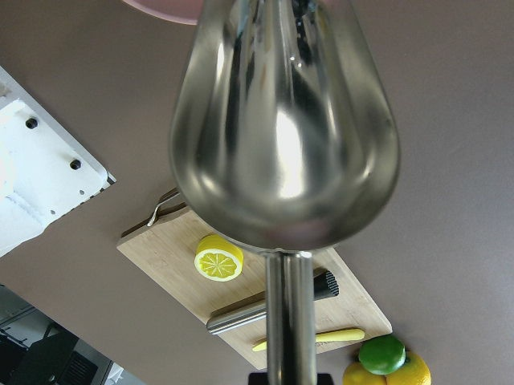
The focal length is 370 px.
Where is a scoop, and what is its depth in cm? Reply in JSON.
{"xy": [284, 148], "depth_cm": 13.3}
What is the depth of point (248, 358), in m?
0.610
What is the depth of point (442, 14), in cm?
30.8
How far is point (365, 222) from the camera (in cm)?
14.9
